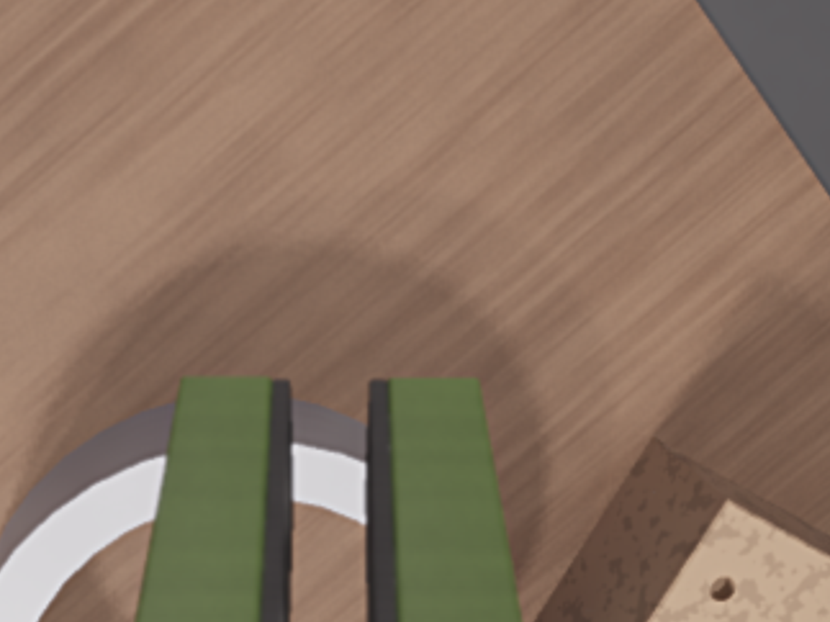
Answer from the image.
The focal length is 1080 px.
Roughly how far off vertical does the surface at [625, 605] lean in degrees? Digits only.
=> 0
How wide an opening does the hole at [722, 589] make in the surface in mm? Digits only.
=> 5
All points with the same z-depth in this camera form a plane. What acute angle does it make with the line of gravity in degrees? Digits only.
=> 70
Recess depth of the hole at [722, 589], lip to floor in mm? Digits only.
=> 3
